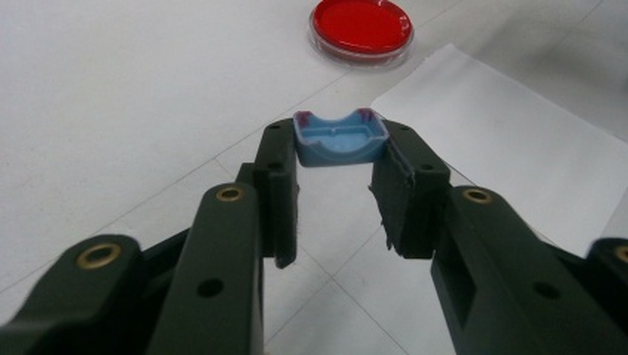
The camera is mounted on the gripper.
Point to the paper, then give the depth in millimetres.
(510, 141), 203 mm
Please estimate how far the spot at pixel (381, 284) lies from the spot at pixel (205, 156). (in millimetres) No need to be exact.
114 mm
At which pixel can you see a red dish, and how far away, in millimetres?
(363, 27), 238 mm
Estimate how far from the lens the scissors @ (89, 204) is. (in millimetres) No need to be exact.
can't see any scissors
